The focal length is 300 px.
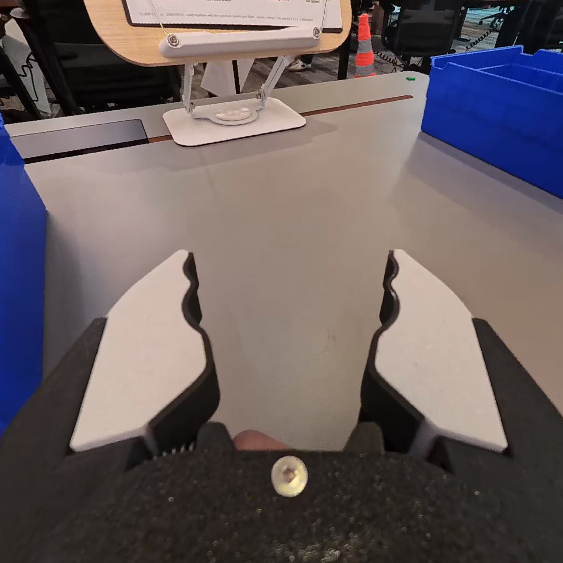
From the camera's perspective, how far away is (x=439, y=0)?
2.081m

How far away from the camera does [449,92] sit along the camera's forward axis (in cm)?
40.8

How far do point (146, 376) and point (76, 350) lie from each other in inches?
0.89

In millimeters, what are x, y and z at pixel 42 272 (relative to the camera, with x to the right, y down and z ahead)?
(-209, -8, 271)

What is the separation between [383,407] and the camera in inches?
2.73

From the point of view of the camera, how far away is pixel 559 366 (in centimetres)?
20.5

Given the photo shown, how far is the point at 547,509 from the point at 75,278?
32.3 cm

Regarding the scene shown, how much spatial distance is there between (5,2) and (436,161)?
2213mm

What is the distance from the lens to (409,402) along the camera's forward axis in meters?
0.064

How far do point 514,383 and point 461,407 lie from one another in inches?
0.64

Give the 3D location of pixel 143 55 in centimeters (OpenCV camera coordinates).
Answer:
(-16.0, -26.5, 34.4)

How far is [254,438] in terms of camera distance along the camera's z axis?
17.7 cm

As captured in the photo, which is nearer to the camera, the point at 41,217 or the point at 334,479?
the point at 334,479

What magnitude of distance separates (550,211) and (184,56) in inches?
18.54

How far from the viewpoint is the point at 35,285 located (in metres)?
0.244

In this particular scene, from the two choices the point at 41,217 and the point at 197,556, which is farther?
the point at 41,217

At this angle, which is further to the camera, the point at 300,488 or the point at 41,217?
the point at 41,217

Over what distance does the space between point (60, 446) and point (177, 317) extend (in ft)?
0.123

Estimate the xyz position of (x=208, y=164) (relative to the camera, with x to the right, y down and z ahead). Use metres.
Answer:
(-0.100, -0.164, 0.413)

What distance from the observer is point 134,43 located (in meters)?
0.339

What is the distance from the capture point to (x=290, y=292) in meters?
0.257
